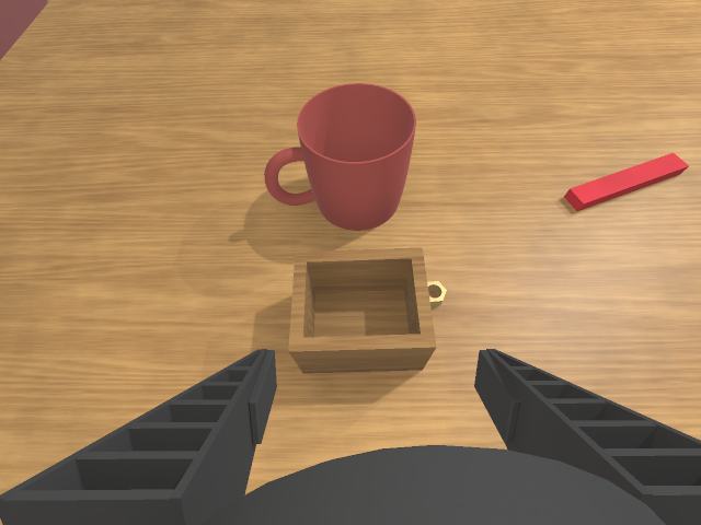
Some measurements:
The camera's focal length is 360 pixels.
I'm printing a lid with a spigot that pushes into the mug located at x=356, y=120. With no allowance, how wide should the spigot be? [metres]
~0.079 meters
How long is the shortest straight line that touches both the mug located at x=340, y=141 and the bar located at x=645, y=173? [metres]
~0.140 meters
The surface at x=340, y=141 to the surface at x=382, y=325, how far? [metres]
~0.163 meters
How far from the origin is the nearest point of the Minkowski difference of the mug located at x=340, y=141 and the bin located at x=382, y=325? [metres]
~0.048 meters
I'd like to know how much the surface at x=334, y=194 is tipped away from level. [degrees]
~88°
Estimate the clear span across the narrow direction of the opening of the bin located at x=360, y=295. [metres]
~0.049 meters
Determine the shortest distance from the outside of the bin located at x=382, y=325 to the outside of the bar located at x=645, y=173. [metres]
~0.159 meters
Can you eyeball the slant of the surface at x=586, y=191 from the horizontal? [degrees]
~0°
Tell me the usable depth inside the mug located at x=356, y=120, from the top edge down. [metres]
~0.078 meters
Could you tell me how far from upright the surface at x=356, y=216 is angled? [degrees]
~5°
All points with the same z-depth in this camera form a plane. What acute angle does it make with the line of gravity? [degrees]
~60°
